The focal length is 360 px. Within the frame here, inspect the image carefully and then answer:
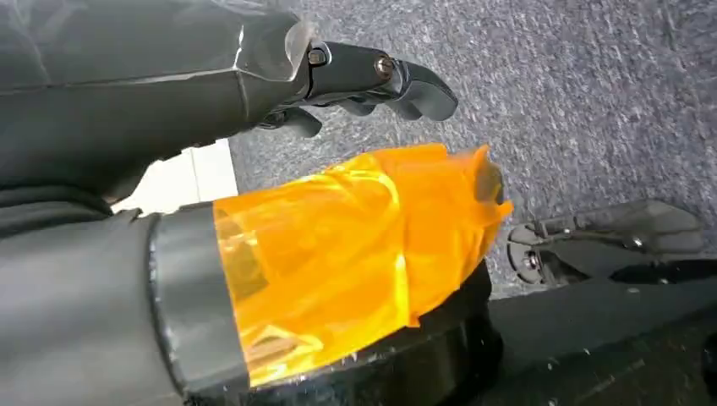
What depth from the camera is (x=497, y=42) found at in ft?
1.815

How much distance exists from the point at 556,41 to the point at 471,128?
0.168m

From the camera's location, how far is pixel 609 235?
18.46 inches

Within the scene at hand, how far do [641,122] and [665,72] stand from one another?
0.061 metres

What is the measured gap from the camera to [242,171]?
3.433 feet

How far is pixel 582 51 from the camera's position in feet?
1.584

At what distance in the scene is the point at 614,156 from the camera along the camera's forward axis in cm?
47.3

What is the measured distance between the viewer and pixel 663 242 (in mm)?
433

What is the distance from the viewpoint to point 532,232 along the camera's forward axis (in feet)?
1.771

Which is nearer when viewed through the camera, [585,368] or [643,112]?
[585,368]

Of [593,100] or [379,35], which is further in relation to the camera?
[379,35]

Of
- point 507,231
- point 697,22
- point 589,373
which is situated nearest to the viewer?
point 589,373

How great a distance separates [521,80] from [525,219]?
8.21 inches

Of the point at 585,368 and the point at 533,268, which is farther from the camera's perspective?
the point at 533,268

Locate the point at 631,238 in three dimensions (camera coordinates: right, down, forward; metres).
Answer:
(0.337, 0.043, 0.453)

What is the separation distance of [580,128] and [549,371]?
1.625ft

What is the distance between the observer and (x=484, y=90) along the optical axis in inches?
22.60

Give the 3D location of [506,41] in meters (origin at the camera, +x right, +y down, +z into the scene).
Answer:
(0.214, -0.248, 0.545)

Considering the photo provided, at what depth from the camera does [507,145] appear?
56.0cm

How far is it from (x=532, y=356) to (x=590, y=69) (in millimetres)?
510

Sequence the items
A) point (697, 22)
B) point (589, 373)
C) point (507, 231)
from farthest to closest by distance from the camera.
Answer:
point (507, 231), point (697, 22), point (589, 373)

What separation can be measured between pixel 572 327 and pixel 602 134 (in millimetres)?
459

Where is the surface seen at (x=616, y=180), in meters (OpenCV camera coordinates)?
(0.332, -0.032, 0.473)
